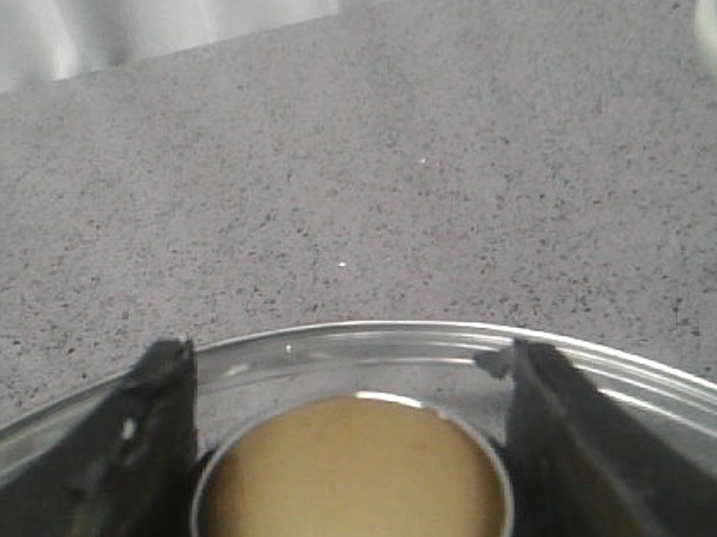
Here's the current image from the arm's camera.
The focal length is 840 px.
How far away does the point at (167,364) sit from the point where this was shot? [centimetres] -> Estimated at 11 cm.
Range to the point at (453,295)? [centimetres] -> Approximately 32 cm.
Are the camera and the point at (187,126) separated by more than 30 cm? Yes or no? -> Yes.
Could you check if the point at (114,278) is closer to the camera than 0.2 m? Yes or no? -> No.
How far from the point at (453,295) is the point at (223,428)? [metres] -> Approximately 0.10 m.
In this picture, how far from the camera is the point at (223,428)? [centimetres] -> The depth is 27 cm.
